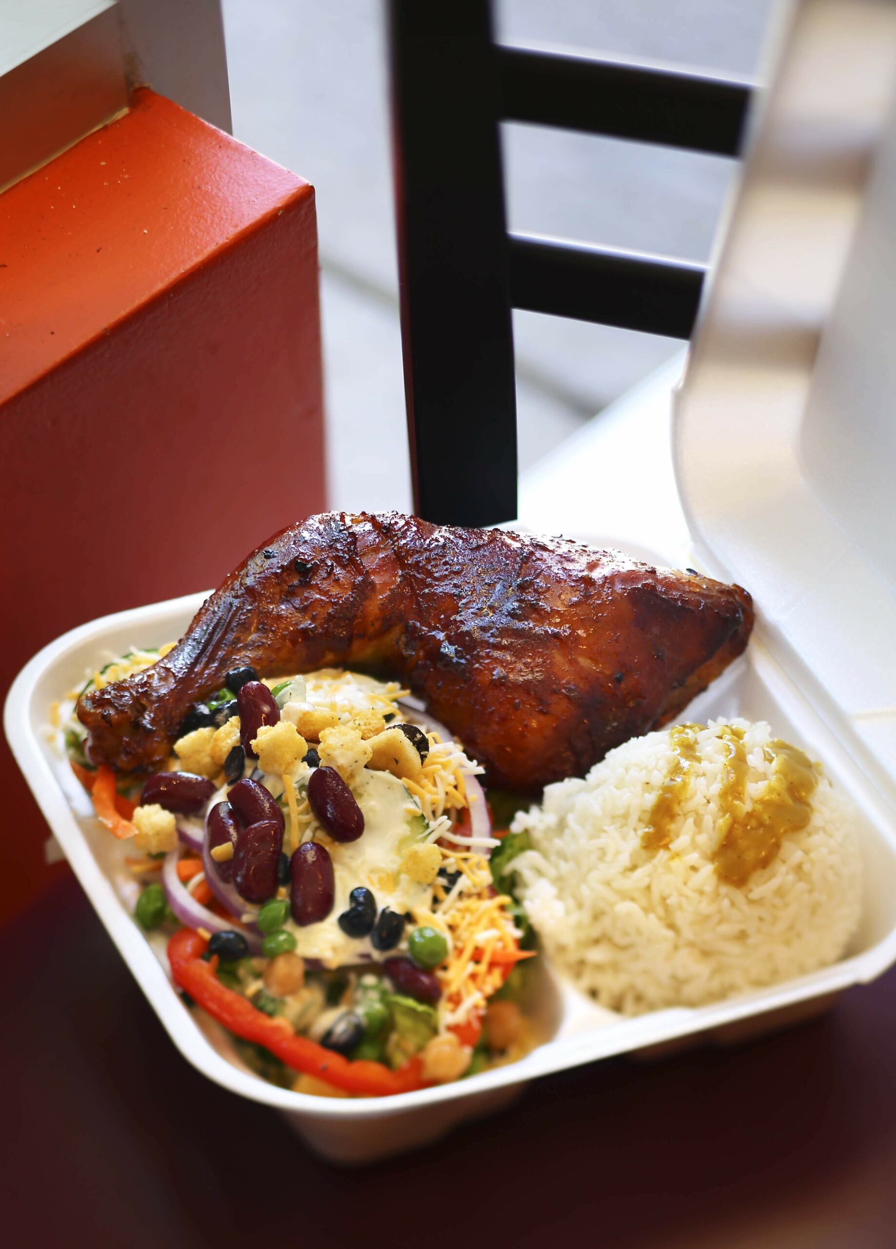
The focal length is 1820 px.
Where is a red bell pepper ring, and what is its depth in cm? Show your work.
Pixel: (278, 1028)
Endpoints: (169, 960), (411, 1091)
Span in the image = √((411 - 169)² + (1091 - 960)²) = 275 px
True span ≈ 6.3 cm
Distance = focal length × true span / span in the image = 1820 × 6.3 / 275 = 41.7 cm
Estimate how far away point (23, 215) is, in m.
0.539
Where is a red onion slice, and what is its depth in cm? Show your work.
Pixel: (469, 781)
Endpoints: (403, 699), (489, 853)
Span in the image = √((489 - 403)² + (853 - 699)²) = 176 px
True span ≈ 4.4 cm
Distance = focal length × true span / span in the image = 1820 × 4.4 / 176 = 45.5 cm
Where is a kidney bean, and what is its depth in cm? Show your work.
Pixel: (311, 883)
Endpoints: (309, 923), (312, 842)
Span in the image = √((312 - 309)² + (923 - 842)²) = 81 px
True span ≈ 1.9 cm
Distance = focal length × true span / span in the image = 1820 × 1.9 / 81 = 42.7 cm
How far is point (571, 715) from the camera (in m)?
0.471
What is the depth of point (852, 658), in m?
0.486
